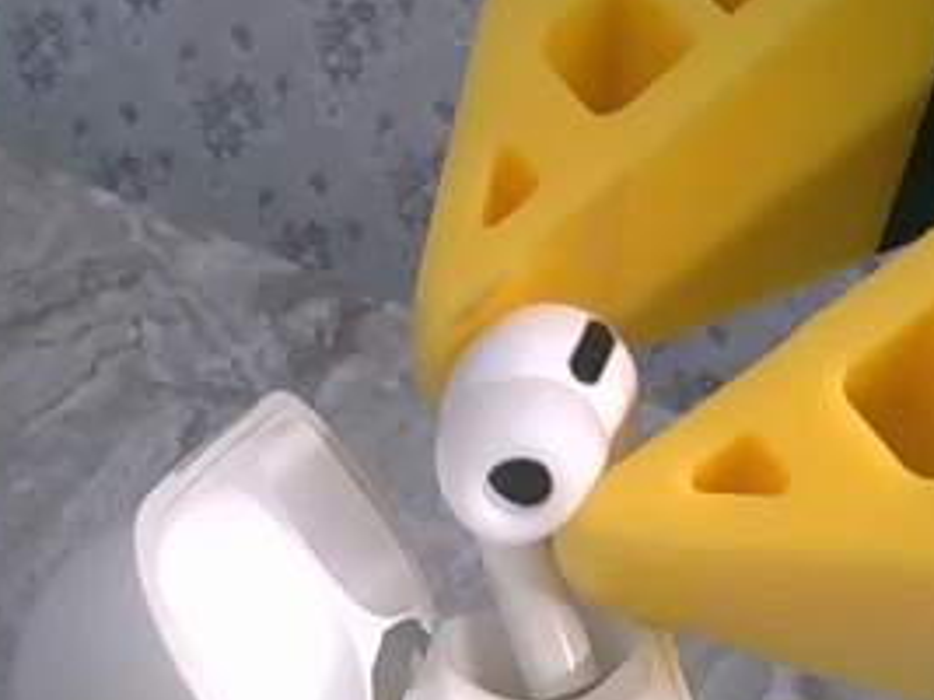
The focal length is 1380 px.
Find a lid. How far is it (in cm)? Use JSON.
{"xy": [281, 572], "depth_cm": 7.8}
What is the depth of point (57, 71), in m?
0.785
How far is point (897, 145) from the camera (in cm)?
11.7
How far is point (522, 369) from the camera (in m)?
0.090
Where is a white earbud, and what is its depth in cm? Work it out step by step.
Pixel: (536, 400)
Opposite edges: (508, 630), (551, 304)
Size in pixels = sqrt((551 - 508)^2 + (630 - 304)^2) = 329 px
True size ≈ 2.2 cm
Distance = focal length * true size / size in pixels = 1380 * 2.2 / 329 = 9.2 cm
